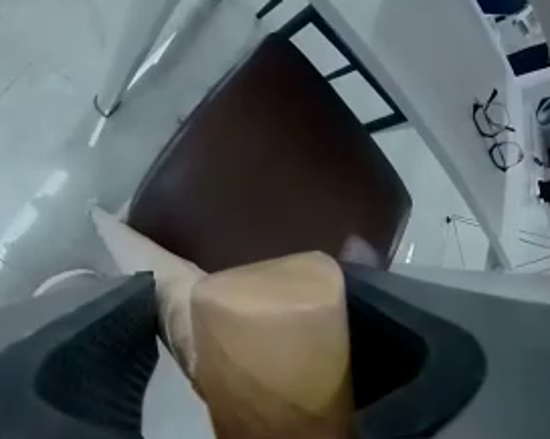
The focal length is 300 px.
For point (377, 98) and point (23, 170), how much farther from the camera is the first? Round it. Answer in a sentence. The gap is 65 cm.
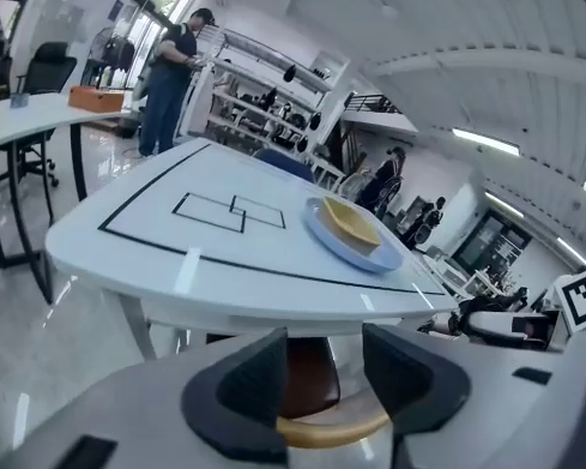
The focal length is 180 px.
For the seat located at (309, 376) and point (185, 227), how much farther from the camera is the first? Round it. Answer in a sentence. The gap is 25 cm.
